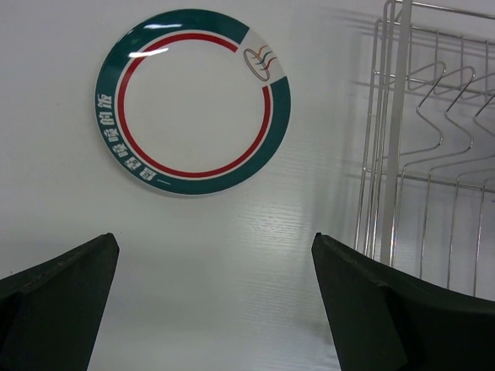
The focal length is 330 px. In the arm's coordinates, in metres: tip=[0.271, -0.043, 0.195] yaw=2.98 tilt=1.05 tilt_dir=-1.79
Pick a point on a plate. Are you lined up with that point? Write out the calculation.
Plate: at (192, 99)
Going straight down, the gripper lands at: (204, 251)
Gap right in the image ~ -0.013 m
Gap up in the image ~ 0.159 m
Image right, in the arm's axes = (cos(yaw), sin(yaw)) = (cos(2.98), sin(2.98)) = (-0.987, 0.161)
Image up, in the arm's axes = (-sin(yaw), cos(yaw)) = (-0.161, -0.987)
Move = gap right * image right + gap up * image up = -0.013 * (-0.987, 0.161) + 0.159 * (-0.161, -0.987) = (-0.013, -0.159) m
Goal = tip + move = (0.271, -0.043) + (-0.013, -0.159) = (0.258, -0.202) m
Distance to move = sqrt((-0.013)**2 + (-0.159)**2) = 0.160 m
Lined up (within 0.02 m)? 0.160 >= 0.02, so no
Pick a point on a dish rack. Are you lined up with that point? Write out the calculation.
Dish rack: at (426, 217)
Going straight down, the gripper lands at: (204, 251)
Gap right in the image ~ 0.242 m
Gap up in the image ~ 0.033 m
Image right, in the arm's axes = (cos(yaw), sin(yaw)) = (cos(2.98), sin(2.98)) = (-0.987, 0.161)
Image up, in the arm's axes = (-sin(yaw), cos(yaw)) = (-0.161, -0.987)
Move = gap right * image right + gap up * image up = 0.242 * (-0.987, 0.161) + 0.033 * (-0.161, -0.987) = (-0.244, 0.006) m
Goal = tip + move = (0.271, -0.043) + (-0.244, 0.006) = (0.027, -0.037) m
Distance to move = sqrt((-0.244)**2 + 0.006**2) = 0.244 m
Lined up (within 0.02 m)? 0.244 >= 0.02, so no
